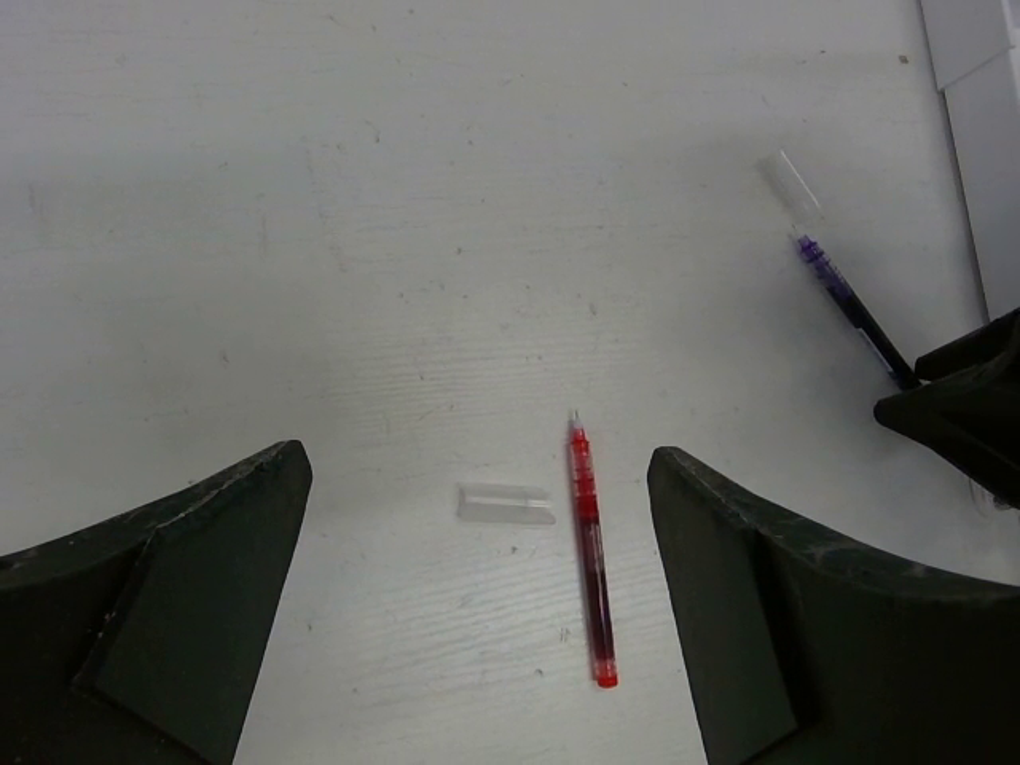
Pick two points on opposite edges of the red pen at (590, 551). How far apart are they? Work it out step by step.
Physical span ~ 12.3 cm
Edge pixels: (574, 415), (606, 687)
Apparent span = sqrt((606 - 574)**2 + (687 - 415)**2) = 274 px
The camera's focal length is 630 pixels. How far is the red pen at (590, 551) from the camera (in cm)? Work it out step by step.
Distance = focal length * physical span / apparent span = 630 * 12.3 / 274 = 28.3 cm
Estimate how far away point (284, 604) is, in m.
0.26
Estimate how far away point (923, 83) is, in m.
0.36
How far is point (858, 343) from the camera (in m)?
0.34
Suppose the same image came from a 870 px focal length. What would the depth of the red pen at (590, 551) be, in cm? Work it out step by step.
Distance = focal length * physical span / apparent span = 870 * 12.3 / 274 = 39.1 cm
